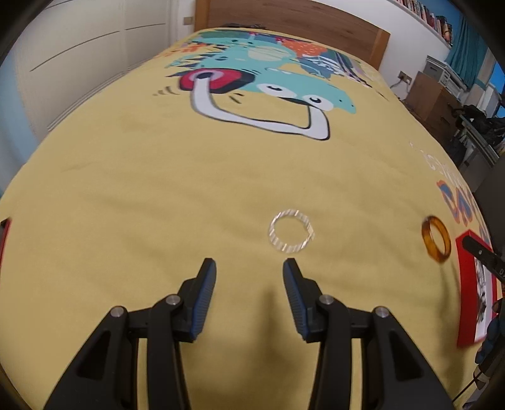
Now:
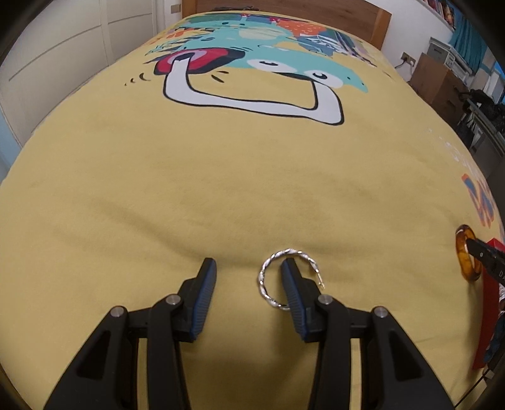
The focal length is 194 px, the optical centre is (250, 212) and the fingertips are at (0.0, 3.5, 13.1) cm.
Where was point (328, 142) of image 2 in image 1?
[315, 152]
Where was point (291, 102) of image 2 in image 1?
[290, 122]
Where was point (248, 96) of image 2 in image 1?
[259, 117]
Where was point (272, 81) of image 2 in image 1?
[277, 105]
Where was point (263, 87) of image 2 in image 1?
[270, 110]
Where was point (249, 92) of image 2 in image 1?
[260, 113]
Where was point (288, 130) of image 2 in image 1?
[287, 143]
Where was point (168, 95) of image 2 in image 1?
[198, 110]
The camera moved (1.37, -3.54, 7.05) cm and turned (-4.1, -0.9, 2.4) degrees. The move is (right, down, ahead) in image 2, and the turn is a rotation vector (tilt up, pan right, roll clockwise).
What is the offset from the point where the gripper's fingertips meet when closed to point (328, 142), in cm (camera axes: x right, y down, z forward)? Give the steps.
Same point in image 1: (315, 152)
Lens distortion: too large to triangulate
Estimated depth ≈ 16.4 cm
Right of the camera ≈ 7.3 cm
Down from the camera ≈ -6.6 cm
From the fingertips = (right, down, depth) − fingertips = (7.3, -6.6, 16.4) − (0.0, 3.5, 13.1) = (7.3, -10.1, 3.3) cm
Between the fingers? no
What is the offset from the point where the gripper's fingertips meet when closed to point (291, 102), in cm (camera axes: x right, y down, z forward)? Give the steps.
Same point in image 1: (290, 122)
Lens distortion: too large to triangulate
Estimated depth ≈ 19.6 cm
Right of the camera ≈ 4.8 cm
Down from the camera ≈ -12.9 cm
From the fingertips = (right, down, depth) − fingertips = (4.8, -12.9, 19.6) − (0.0, 3.5, 13.1) = (4.8, -16.4, 6.5) cm
Between the fingers? no
